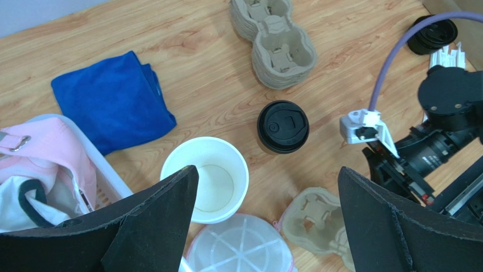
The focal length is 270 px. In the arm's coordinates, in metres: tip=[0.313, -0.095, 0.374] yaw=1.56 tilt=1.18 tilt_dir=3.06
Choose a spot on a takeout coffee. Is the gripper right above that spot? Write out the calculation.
Takeout coffee: pixel (282, 126)
Where the gripper would land: (246, 198)
Gap right in the picture ~ 0.063 m
Gap up in the picture ~ 0.124 m
Picture right, in the arm's axes = (cos(yaw), sin(yaw)) = (cos(1.56), sin(1.56)) = (0.011, 1.000)
Picture up, in the arm's axes = (-sin(yaw), cos(yaw)) = (-1.000, 0.011)
Move = gap right * picture right + gap up * picture up = 0.063 * (0.011, 1.000) + 0.124 * (-1.000, 0.011) = (-0.123, 0.064) m
Goal = tip + move = (0.313, -0.095) + (-0.123, 0.064) = (0.190, -0.031) m
Distance to move = sqrt((-0.123)**2 + 0.064**2) = 0.139 m
Lined up (within 0.02 m)? 0.139 >= 0.02, so no
